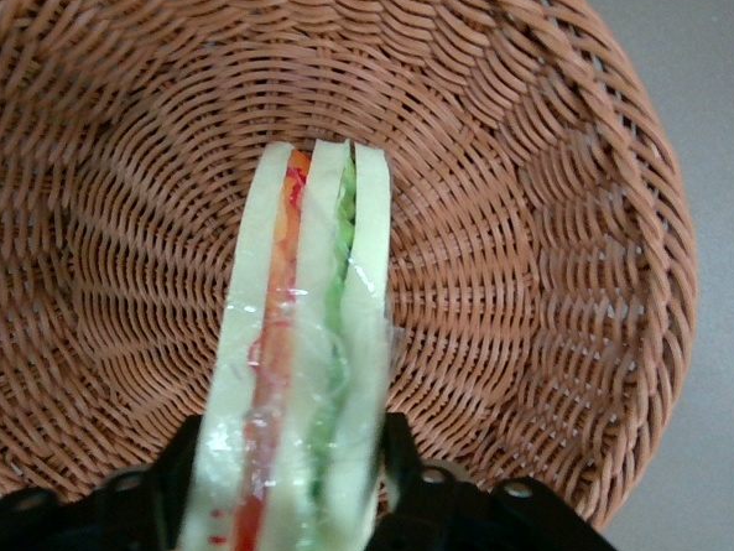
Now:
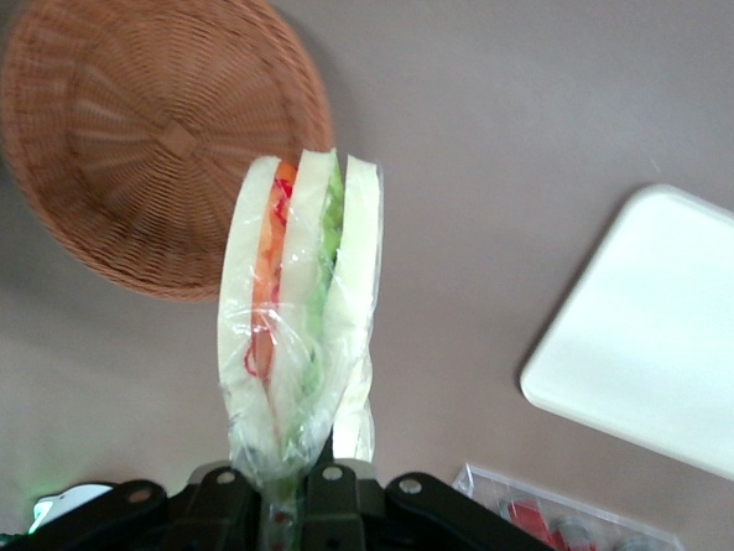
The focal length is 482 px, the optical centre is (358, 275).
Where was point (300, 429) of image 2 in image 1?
moved
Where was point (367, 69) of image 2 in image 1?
[713, 270]
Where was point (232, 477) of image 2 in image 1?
on the gripper
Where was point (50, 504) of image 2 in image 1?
out of view
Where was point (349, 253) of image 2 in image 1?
moved
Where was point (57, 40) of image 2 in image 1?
[103, 31]
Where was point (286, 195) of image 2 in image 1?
moved
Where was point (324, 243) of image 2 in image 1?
moved
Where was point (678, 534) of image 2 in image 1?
out of view
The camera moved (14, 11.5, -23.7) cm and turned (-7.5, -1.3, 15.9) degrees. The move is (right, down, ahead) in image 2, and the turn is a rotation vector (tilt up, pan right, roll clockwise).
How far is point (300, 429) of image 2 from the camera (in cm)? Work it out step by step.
Same point in image 1: it moved, so can't triangulate
Estimated depth ≈ 11.9 cm
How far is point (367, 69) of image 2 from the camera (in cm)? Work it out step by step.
Same point in image 1: (713, 270)
Lens distortion: small
Corrected for the turn = (713, 270) rotated by (7.5, 1.3, -15.9) degrees = (714, 103)
Disparity in x = 714 − 367 = 347 px
Pixels from centre = 714 − 358 = 356 px
Depth = (focal length × move right − pixels from centre × move ahead) ÷ disparity = (482 × 14 − 356 × (-23.7)) ÷ 347 = (6748 − (-8437.2)) ÷ 347 = 15185.2 ÷ 347 = 43.8 cm
